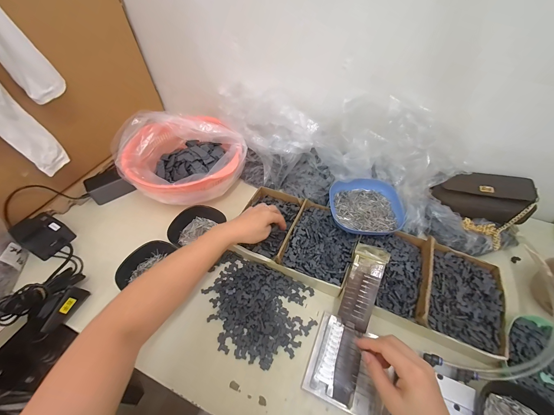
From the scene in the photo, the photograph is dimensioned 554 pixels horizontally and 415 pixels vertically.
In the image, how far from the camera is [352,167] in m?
0.57

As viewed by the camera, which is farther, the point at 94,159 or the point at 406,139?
the point at 94,159

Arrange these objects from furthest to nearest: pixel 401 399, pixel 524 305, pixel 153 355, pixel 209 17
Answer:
pixel 209 17 > pixel 524 305 > pixel 153 355 > pixel 401 399

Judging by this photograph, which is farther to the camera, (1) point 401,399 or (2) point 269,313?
(2) point 269,313

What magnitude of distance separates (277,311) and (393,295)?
0.662 ft

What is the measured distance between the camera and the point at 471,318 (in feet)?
1.29

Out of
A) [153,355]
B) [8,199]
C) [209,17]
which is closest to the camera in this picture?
[153,355]

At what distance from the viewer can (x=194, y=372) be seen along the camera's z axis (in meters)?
0.38

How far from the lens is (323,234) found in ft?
1.57

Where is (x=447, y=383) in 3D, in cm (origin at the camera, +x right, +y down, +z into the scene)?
(23.5, 24.2, 34.0)

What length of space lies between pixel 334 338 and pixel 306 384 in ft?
0.25

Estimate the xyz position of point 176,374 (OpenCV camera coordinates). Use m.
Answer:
(-0.153, 0.256, 0.379)

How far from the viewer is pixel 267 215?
0.44 meters

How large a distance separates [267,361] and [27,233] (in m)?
0.51

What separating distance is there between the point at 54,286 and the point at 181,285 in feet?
0.83

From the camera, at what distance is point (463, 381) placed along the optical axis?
35.0 centimetres

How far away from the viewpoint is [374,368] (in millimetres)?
300

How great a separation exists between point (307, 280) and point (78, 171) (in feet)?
1.93

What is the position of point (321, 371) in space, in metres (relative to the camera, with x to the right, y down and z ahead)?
(0.066, 0.244, 0.367)

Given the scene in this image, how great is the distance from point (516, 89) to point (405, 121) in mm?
209

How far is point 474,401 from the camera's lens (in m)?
0.33

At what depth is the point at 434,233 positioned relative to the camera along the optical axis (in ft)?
1.68

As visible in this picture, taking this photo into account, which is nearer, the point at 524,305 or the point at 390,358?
the point at 390,358
